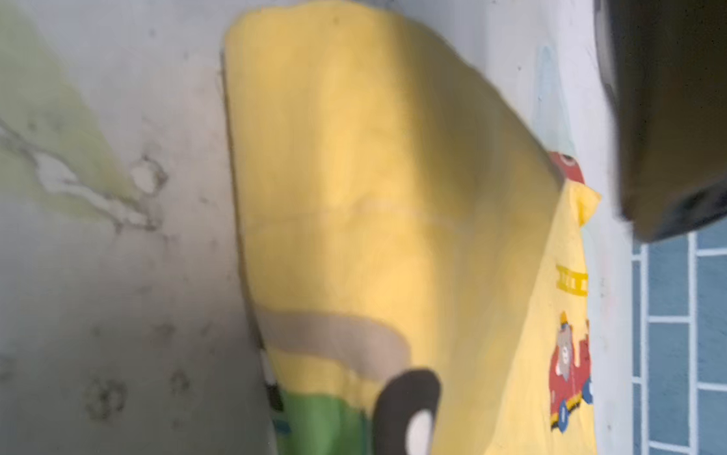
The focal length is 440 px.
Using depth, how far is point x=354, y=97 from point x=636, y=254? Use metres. That's roughly 0.509 m.
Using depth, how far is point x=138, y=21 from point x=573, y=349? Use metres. That's roughly 0.232 m.
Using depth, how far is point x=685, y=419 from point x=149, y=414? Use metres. That's roughly 0.547 m.
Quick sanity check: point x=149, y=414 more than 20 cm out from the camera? nope
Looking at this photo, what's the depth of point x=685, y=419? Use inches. It's 17.6 in away.
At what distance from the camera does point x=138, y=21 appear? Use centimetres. That's 7.7 cm.
